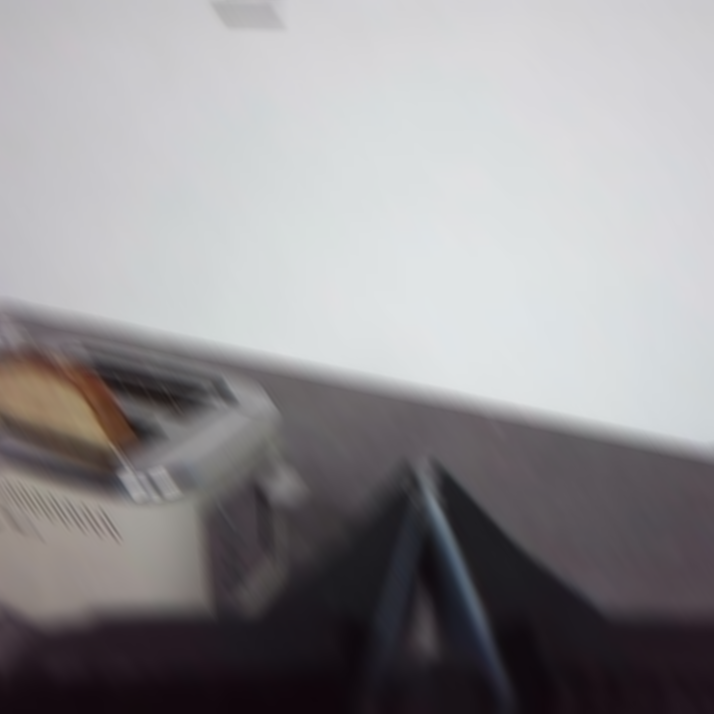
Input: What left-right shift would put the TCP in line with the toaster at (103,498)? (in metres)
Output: Left: 0.202 m
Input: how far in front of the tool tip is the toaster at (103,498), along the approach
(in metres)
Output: 0.258 m
